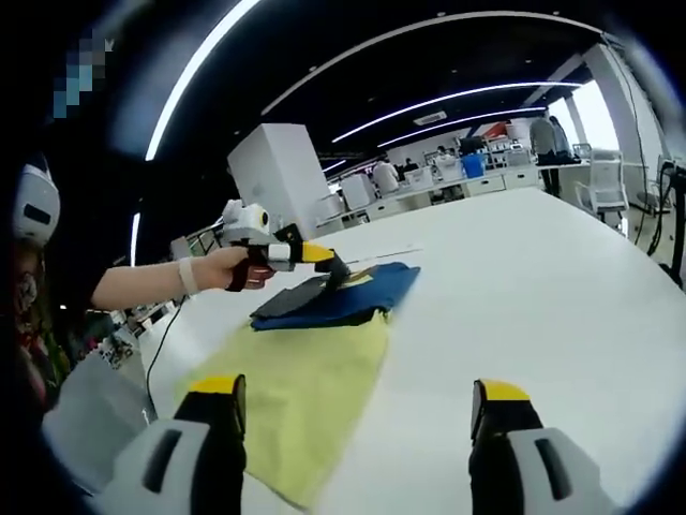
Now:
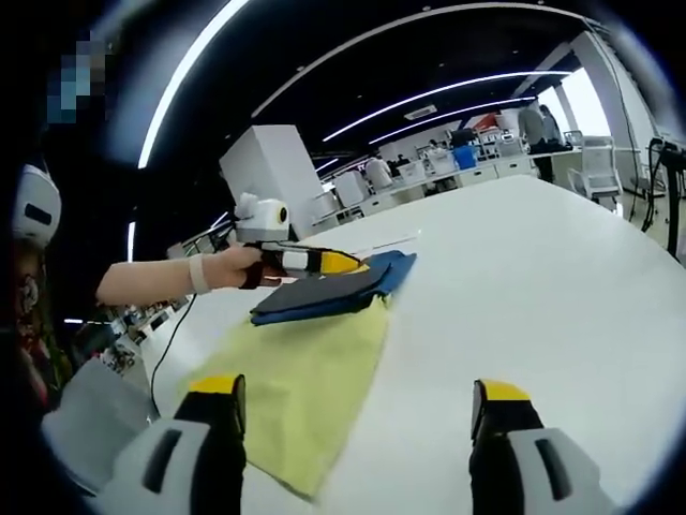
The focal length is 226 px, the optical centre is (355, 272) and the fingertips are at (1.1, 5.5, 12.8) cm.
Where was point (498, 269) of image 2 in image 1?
[502, 288]
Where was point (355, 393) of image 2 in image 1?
[353, 408]
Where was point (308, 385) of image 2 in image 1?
[306, 396]
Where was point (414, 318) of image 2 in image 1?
[415, 329]
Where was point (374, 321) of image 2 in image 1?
[375, 336]
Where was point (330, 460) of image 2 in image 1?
[326, 472]
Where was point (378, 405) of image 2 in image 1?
[376, 420]
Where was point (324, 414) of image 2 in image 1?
[321, 427]
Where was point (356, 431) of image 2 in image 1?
[353, 446]
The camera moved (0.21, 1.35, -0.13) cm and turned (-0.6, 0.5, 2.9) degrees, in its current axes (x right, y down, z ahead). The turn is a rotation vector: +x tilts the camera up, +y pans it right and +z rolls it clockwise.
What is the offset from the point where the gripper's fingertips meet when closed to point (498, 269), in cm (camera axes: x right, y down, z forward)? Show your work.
Same point in image 1: (502, 288)
Lens distortion: too large to triangulate
Depth by eye ~ 24.6 cm
Right of the camera ~ 18.3 cm
Down from the camera ~ -0.4 cm
From the fingertips = (right, down, depth) - fingertips = (18.3, -0.4, 24.6) - (1.1, 5.5, 12.8) = (17.2, -5.9, 11.8) cm
Between the fingers? no
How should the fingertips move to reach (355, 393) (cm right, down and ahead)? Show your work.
Same point in image 1: (353, 408)
Lens distortion: too large to triangulate
Depth by eye ~ 17.5 cm
Right of the camera ~ 0.0 cm
Down from the camera ~ 10.3 cm
From the fingertips = (right, down, depth) - fingertips = (0.0, 10.3, 17.5) - (1.1, 5.5, 12.8) = (-1.1, 4.8, 4.7) cm
Between the fingers? no
